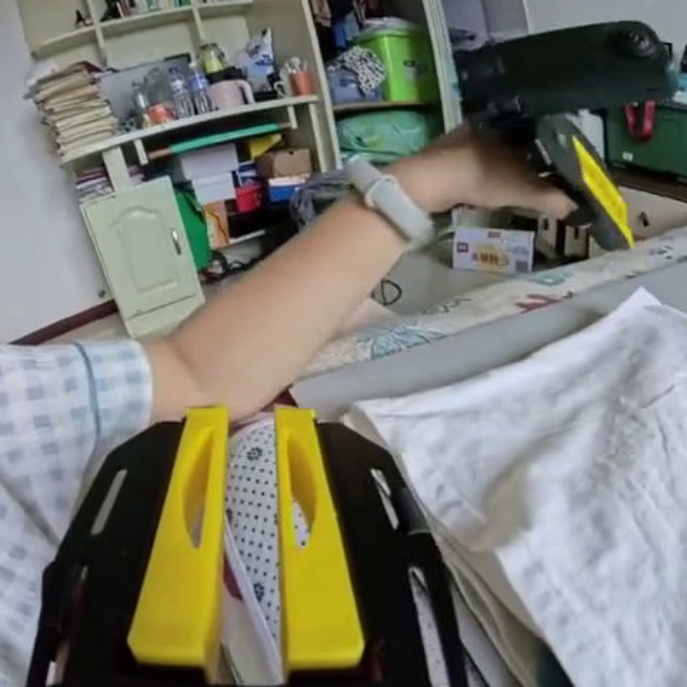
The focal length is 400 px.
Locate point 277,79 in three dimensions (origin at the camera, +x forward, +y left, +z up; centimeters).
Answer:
(173.5, 24.8, 127.2)

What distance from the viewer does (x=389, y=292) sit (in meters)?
1.701

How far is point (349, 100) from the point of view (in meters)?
1.805

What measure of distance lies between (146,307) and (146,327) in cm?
9.3

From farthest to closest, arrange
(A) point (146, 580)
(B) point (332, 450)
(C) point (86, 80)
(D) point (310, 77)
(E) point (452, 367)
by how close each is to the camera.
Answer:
1. (D) point (310, 77)
2. (C) point (86, 80)
3. (E) point (452, 367)
4. (B) point (332, 450)
5. (A) point (146, 580)

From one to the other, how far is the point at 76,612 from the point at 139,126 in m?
1.918

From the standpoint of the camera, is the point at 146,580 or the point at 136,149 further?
the point at 136,149

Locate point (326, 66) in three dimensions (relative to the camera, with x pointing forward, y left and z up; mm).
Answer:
(1703, 18, 1301)

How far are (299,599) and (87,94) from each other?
5.982 ft

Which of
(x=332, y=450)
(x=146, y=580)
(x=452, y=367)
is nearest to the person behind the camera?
(x=146, y=580)

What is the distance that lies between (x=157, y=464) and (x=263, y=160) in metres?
1.992

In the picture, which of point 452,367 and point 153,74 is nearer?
point 452,367

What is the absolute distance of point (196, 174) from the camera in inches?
69.19

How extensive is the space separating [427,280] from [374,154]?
0.704 meters

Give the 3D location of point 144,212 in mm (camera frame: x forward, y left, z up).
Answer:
(1495, 781, 568)

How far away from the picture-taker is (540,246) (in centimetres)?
170.0

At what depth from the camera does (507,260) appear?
1742 mm

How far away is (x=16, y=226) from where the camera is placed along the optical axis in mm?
1621

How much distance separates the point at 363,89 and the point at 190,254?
1.134 metres

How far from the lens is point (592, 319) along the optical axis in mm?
371

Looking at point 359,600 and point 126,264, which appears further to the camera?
point 126,264

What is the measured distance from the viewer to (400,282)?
1.797 metres

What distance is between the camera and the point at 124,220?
146.6 centimetres
